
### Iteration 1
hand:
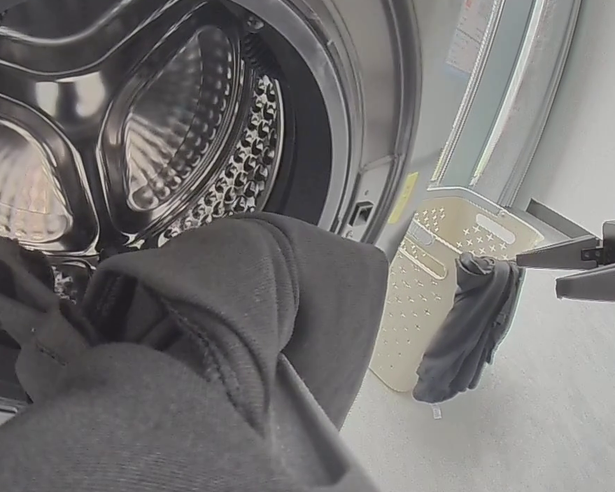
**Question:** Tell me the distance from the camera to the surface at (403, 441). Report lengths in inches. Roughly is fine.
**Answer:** about 27 inches


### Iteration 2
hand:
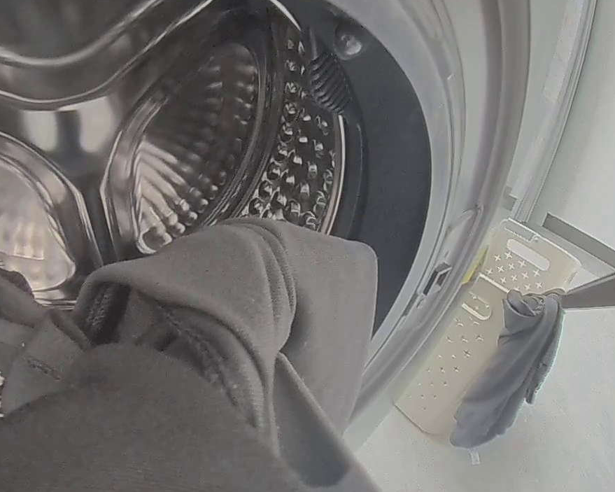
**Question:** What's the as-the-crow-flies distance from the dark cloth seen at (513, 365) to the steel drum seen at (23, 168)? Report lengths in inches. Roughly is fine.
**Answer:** about 28 inches

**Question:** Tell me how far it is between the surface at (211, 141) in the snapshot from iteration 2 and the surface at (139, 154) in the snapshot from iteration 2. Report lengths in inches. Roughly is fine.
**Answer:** about 4 inches

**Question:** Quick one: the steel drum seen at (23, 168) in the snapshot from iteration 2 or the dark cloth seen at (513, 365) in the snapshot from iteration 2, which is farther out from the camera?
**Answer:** the dark cloth

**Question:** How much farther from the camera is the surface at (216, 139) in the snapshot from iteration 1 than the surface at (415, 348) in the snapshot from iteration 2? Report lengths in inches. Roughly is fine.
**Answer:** 8 inches

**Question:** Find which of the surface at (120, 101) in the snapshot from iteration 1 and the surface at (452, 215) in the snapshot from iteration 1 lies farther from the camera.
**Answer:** the surface at (452, 215) in the snapshot from iteration 1

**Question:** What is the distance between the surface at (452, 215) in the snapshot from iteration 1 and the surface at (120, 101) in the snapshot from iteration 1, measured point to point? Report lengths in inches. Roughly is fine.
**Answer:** about 33 inches

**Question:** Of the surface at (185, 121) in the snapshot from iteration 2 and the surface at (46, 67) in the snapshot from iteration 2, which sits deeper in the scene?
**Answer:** the surface at (185, 121) in the snapshot from iteration 2

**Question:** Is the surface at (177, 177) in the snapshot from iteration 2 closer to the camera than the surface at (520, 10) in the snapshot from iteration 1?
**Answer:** yes

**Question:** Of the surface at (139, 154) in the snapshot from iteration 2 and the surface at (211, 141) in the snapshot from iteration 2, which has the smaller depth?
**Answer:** the surface at (139, 154) in the snapshot from iteration 2

